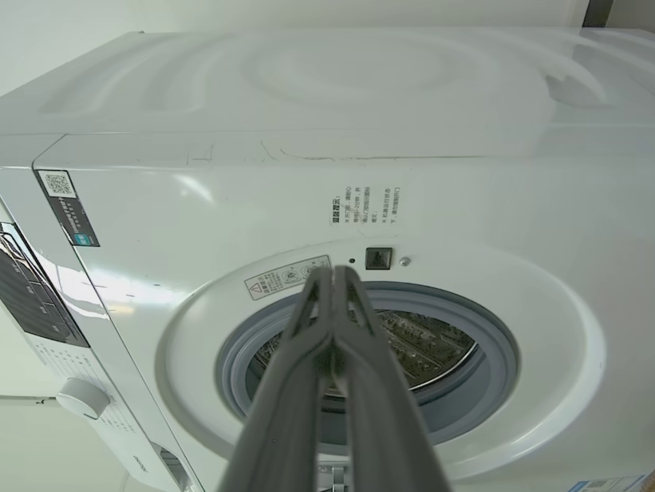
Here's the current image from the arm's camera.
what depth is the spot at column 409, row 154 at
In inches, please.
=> Maybe 10.6 inches.
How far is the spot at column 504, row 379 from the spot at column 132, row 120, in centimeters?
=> About 46.5 centimeters apart.
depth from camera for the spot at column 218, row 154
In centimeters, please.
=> The spot at column 218, row 154 sits about 27.5 centimeters away.
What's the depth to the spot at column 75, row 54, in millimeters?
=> About 758 millimeters from the camera.
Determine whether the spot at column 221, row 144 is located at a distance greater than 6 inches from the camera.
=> yes
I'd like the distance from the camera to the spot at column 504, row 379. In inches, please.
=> It's 17.7 inches away.
